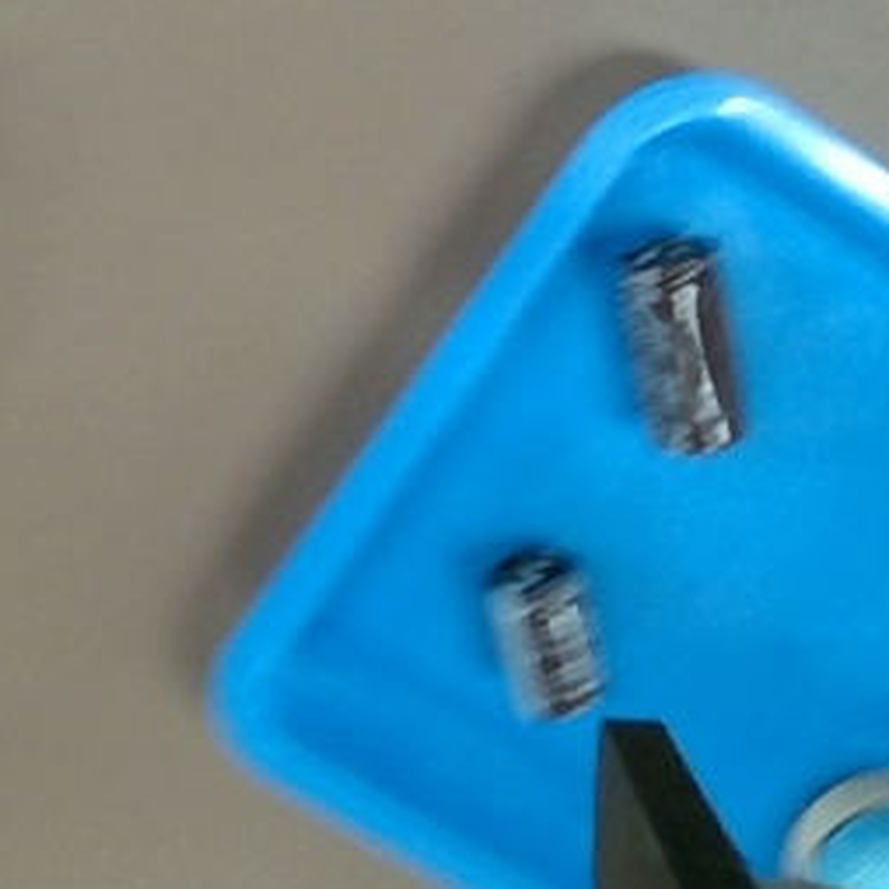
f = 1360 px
The width of the dark brown electrolytic capacitor located at (670,288) is 0.029 m.
The actual length of the dark brown electrolytic capacitor located at (670,288) is close to 0.064 m.
The distance between the camera and the dark brown electrolytic capacitor located at (670,288) comes out to 0.393 m.
